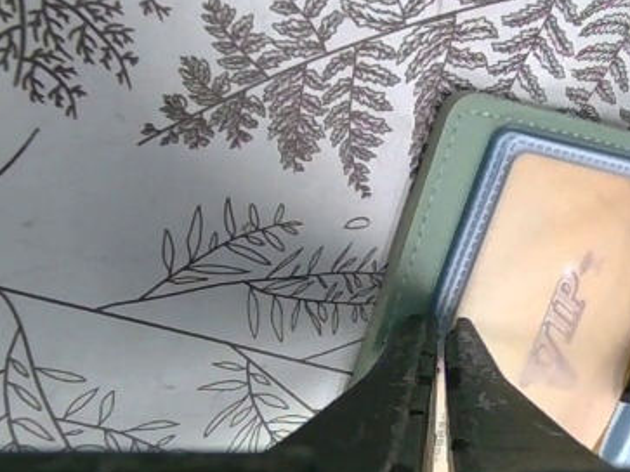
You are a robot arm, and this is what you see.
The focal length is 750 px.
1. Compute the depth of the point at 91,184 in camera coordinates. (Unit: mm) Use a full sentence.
The point at 91,184 is at a depth of 109mm.
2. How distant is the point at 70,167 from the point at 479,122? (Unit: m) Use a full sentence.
Going straight from the point at 479,122 to the point at 70,167 covers 0.068m.
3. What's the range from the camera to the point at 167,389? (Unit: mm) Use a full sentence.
Looking through the camera, the point at 167,389 is about 130mm away.
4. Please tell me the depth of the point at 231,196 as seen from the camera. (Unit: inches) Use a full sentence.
Relative to the camera, the point at 231,196 sits at a depth of 4.7in.
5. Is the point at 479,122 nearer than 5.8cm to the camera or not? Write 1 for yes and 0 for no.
0
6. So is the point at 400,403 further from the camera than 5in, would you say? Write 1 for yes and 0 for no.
0
